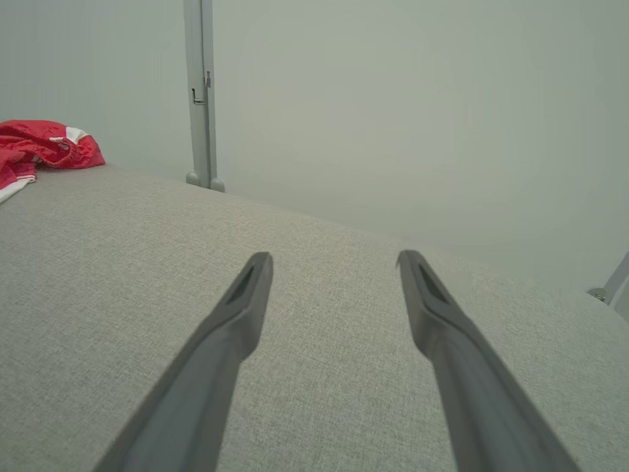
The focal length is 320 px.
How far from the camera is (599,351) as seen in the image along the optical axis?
11.13 inches

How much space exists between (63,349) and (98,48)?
838 millimetres

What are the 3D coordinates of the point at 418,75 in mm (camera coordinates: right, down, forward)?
(186, -286, 571)

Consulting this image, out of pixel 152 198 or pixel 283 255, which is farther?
pixel 152 198

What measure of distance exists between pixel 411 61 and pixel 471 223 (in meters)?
0.330

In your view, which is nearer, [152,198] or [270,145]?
[152,198]

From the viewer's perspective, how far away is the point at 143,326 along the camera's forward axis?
24.3cm

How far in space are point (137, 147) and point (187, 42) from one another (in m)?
0.317

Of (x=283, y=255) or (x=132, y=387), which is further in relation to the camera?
(x=283, y=255)

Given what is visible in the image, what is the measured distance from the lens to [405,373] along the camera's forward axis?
0.772 ft

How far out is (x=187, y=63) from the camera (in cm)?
71.5

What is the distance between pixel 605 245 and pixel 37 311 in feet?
2.673

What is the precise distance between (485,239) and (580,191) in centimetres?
18.0

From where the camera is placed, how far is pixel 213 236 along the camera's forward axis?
359 millimetres

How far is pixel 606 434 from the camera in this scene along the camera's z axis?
21.0 centimetres

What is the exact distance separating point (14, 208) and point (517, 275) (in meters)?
0.584

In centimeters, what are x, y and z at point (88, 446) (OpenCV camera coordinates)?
(-12.5, 11.6, 17.8)

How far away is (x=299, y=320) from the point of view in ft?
0.875

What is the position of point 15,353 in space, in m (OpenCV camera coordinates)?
(-0.201, 0.079, 0.217)

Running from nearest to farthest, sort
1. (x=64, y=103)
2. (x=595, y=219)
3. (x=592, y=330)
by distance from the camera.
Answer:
(x=592, y=330)
(x=595, y=219)
(x=64, y=103)

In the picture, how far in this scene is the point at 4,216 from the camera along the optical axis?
0.347 metres

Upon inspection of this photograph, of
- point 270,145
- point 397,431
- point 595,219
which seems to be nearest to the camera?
point 397,431

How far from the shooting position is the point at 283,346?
24.2 cm
